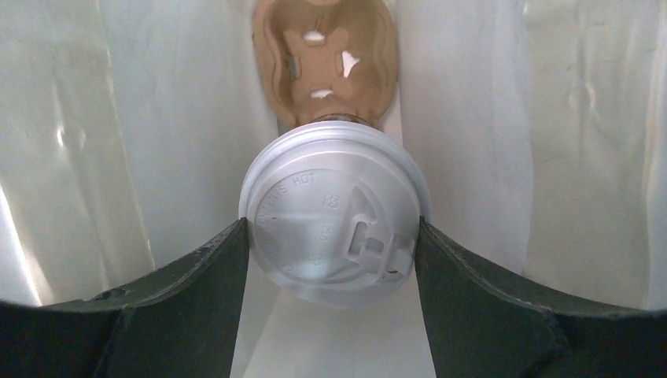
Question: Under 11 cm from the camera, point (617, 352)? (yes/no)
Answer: Yes.

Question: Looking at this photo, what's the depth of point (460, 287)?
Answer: Roughly 9.4 cm.

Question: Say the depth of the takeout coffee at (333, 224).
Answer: Roughly 14.7 cm.

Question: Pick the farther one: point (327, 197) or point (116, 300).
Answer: Point (327, 197).

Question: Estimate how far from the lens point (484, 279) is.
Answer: Roughly 8.6 cm.

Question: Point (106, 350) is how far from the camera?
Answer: Roughly 5.4 cm.

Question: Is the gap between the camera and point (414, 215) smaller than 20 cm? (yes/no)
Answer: Yes.

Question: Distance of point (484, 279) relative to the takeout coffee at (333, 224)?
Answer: Roughly 7.3 cm.

